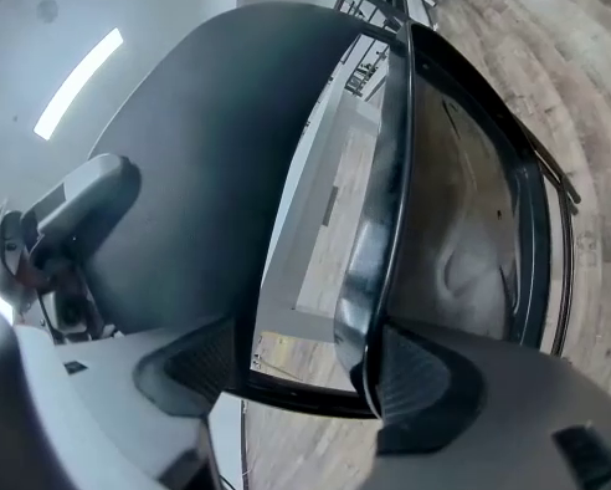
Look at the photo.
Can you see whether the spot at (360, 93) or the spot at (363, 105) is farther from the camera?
spot at (360, 93)
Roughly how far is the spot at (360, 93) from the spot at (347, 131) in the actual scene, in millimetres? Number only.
3017
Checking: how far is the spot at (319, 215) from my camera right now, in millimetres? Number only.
351
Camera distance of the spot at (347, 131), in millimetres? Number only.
374
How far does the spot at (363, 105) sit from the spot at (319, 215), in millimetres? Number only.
319
